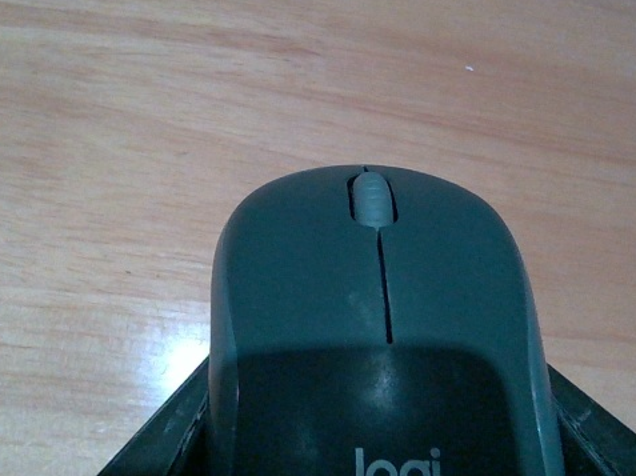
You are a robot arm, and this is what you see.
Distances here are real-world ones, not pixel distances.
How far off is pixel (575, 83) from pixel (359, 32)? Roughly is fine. 0.08 metres.
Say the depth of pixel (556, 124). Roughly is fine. 0.18 metres.
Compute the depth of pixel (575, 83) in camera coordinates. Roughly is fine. 0.19 metres.
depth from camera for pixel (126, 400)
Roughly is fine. 0.11 metres.
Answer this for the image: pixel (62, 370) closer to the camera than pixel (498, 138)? Yes.
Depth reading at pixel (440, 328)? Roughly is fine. 0.08 metres.
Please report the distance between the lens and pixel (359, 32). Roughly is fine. 0.18 metres.
